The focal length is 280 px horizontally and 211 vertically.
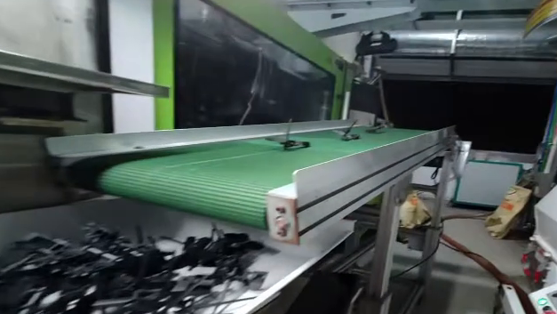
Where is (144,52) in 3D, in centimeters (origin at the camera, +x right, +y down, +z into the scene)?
(-26.6, -30.0, 82.5)

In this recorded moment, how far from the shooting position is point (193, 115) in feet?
5.006

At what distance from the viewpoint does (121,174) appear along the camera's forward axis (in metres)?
0.549

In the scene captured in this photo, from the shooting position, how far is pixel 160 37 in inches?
35.06

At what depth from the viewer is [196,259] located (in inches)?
19.55

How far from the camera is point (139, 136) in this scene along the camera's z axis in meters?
0.723

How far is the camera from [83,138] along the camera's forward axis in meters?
0.732

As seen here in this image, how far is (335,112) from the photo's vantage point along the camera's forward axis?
5.454 feet

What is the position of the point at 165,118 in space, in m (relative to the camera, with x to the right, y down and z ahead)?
(-0.261, -0.125, 0.905)

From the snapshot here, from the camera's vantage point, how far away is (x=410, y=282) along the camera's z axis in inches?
46.68

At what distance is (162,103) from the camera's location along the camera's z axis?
895 millimetres
